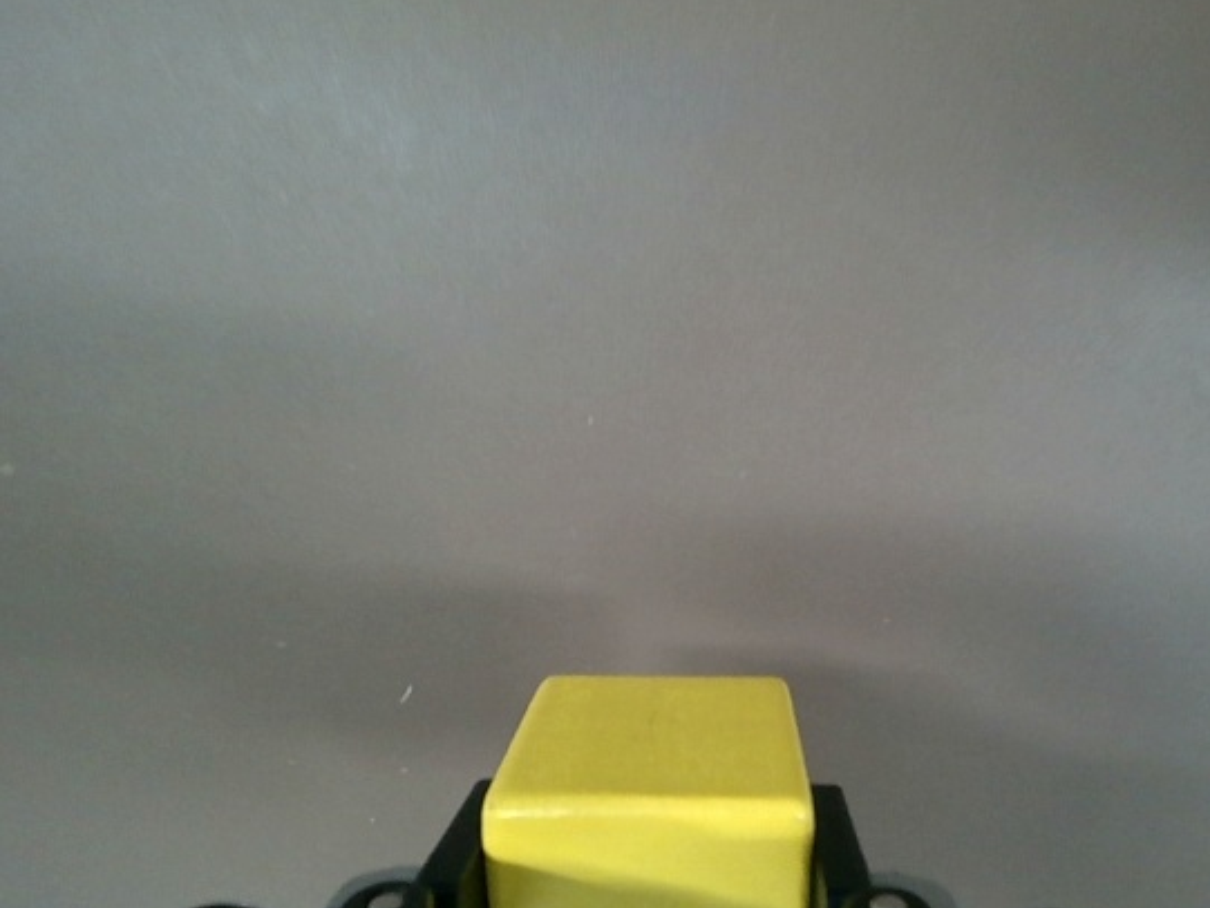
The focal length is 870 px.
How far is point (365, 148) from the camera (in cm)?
23.4
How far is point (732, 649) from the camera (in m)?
0.260
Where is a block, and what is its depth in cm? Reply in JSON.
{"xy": [649, 839], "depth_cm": 12.6}
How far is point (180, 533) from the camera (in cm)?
25.5
